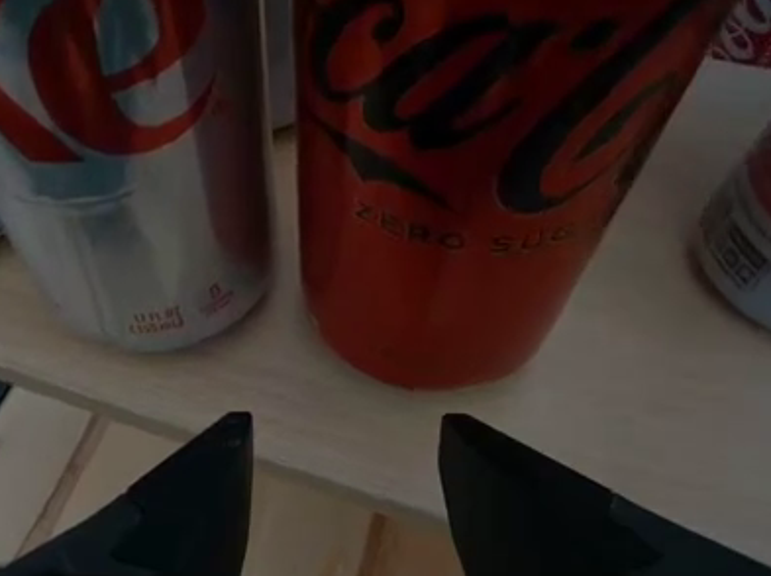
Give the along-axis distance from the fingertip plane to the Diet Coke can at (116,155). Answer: 19 mm
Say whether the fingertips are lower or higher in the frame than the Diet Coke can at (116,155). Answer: lower
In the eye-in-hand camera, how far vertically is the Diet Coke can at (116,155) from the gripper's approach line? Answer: up by 47 mm
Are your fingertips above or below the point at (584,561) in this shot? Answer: above
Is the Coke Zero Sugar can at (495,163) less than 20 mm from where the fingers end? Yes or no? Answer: no
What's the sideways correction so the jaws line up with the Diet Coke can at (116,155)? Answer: left by 41 mm
